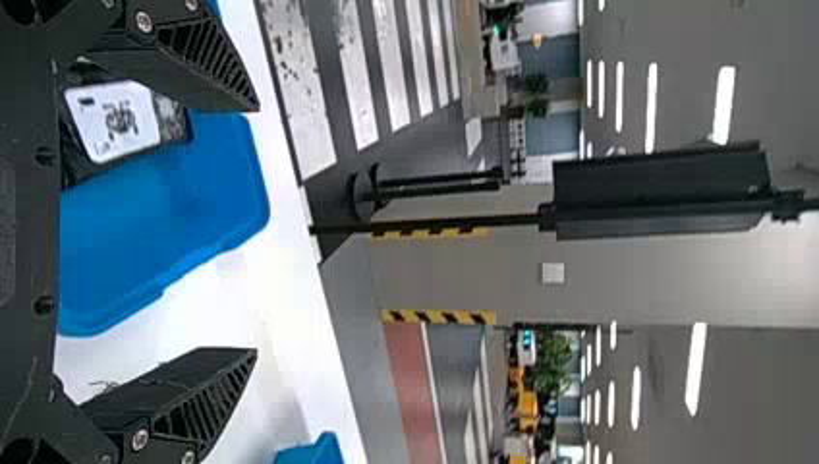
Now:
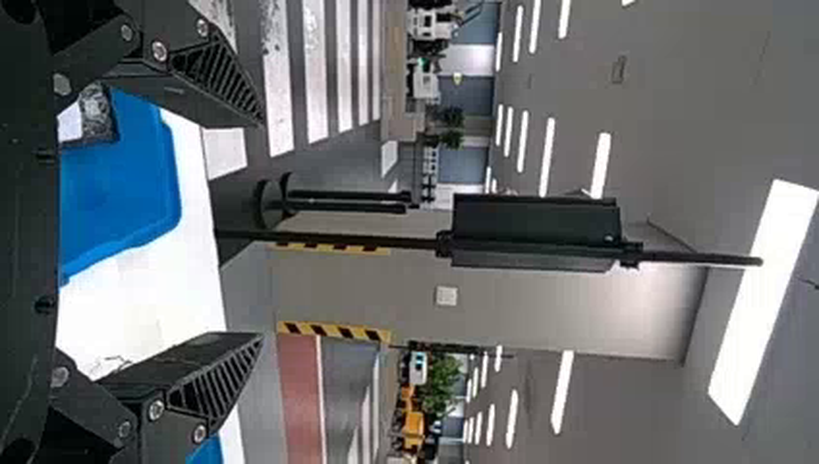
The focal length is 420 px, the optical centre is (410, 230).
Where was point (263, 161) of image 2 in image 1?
[351, 155]
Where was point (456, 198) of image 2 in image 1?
[556, 166]
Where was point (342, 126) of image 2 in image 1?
[424, 110]
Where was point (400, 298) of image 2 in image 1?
[503, 279]
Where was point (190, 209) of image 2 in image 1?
[278, 207]
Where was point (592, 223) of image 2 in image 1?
[730, 173]
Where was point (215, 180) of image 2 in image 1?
[309, 179]
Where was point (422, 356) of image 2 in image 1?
[529, 336]
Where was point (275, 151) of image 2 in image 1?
[361, 144]
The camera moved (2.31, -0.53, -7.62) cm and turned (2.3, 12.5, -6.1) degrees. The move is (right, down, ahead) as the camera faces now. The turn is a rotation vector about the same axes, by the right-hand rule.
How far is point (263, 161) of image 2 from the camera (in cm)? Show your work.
In image 1: (351, 155)
Lens distortion: small
Without the rotation = (351, 155) rotated by (-2.3, -12.5, 6.1) degrees = (262, 158)
Shift in y = 158 - 161 = -3 px, too small to triangulate
Estimated depth: about 259.0 cm
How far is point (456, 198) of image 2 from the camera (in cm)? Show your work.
In image 1: (556, 166)
Lens distortion: small
Without the rotation = (556, 166) rotated by (-2.3, -12.5, 6.1) degrees = (463, 196)
Shift in x = 463 - 456 = 7 px, too small to triangulate
Estimated depth: about 183.7 cm
